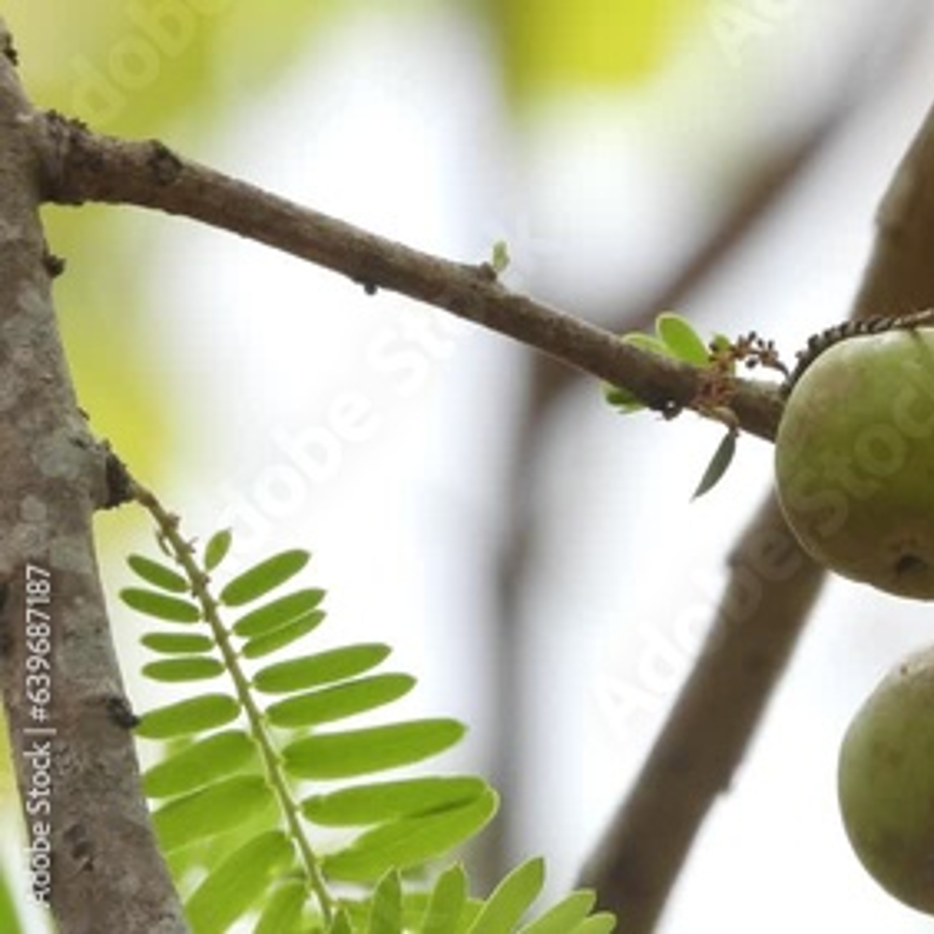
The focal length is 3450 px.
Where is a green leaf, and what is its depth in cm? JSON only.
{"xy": [392, 799], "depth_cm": 30.5}
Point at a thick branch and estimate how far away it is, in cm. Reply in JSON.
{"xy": [770, 409], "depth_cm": 29.5}
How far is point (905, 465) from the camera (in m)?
0.279
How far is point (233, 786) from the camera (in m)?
0.307
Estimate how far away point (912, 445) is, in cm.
28.0
